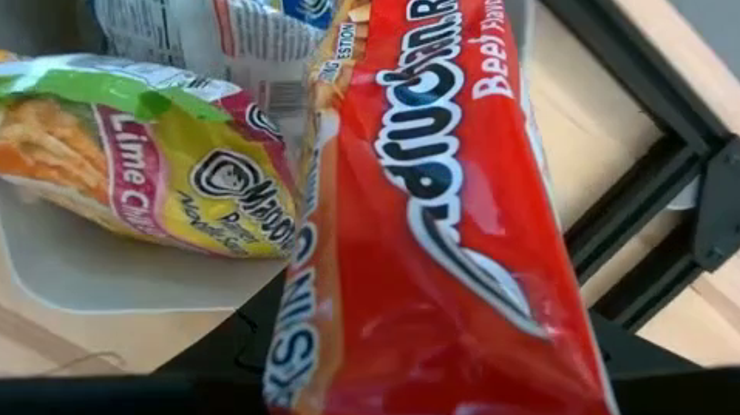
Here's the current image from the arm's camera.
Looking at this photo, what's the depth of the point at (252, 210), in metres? around 0.18 metres
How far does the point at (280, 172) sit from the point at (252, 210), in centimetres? around 2 centimetres
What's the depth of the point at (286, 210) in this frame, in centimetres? around 18 centimetres
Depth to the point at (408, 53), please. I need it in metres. around 0.08 metres
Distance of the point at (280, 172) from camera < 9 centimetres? no
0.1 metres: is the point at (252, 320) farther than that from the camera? no
